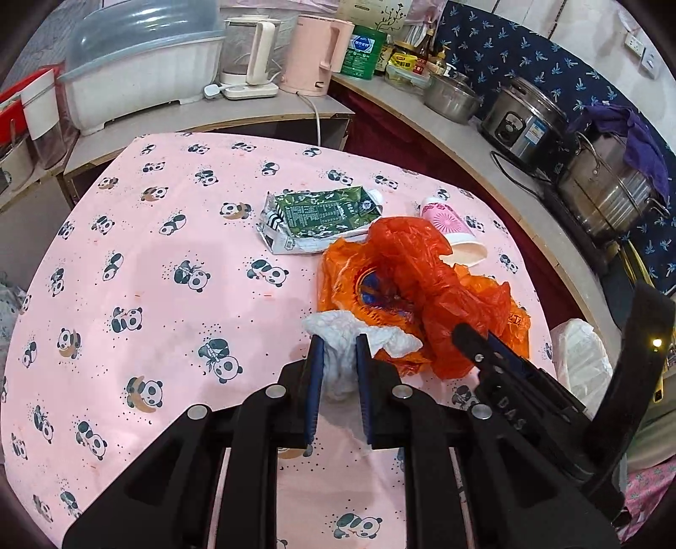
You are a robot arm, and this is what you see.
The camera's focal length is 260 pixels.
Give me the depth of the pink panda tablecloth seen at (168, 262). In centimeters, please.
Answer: The camera is 20.9 cm from the pink panda tablecloth seen at (168, 262).
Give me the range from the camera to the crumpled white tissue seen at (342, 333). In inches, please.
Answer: Around 4.8 in.
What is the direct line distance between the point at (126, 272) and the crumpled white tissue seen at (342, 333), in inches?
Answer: The distance is about 8.6 in.
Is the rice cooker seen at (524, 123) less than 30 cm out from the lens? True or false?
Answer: False.
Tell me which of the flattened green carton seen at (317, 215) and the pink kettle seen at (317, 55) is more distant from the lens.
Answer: The pink kettle sits farther back.
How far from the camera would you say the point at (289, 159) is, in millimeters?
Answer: Depth: 343 mm.
